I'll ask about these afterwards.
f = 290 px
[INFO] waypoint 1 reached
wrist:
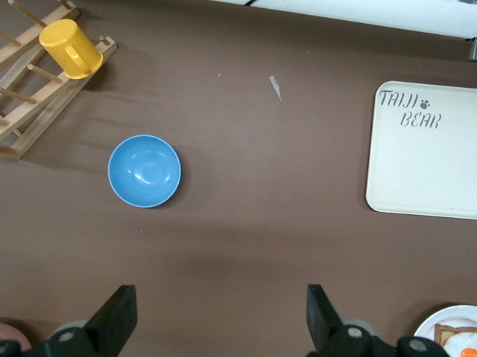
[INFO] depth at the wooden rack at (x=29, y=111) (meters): 0.509
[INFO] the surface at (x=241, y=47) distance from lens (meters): 0.576
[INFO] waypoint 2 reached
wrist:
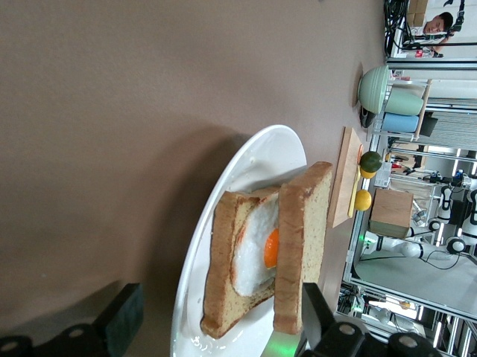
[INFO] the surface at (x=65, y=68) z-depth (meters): 0.106
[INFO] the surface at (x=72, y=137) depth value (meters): 0.113
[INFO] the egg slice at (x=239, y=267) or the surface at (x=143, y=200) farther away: egg slice at (x=239, y=267)
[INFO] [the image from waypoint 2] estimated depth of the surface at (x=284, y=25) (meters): 0.268
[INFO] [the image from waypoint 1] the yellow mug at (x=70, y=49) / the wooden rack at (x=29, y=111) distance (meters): 0.140
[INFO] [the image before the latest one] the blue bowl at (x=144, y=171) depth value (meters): 0.567
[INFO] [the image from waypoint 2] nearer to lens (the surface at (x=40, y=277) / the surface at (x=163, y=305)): surface at (x=40, y=277)
